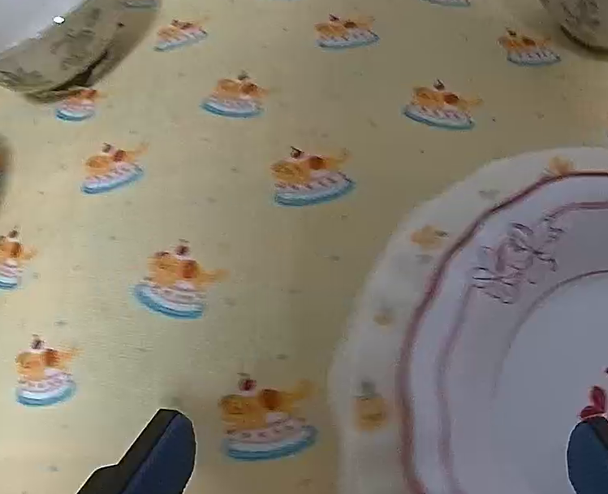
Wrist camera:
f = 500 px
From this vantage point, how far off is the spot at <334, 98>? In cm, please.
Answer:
26.8 centimeters.
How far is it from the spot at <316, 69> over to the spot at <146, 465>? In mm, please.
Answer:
244 millimeters.
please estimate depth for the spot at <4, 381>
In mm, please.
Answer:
217 millimeters.
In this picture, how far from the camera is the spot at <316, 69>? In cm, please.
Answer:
28.2 centimeters.
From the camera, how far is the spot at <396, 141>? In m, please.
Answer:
0.248 meters.
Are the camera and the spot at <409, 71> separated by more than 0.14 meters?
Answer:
Yep.
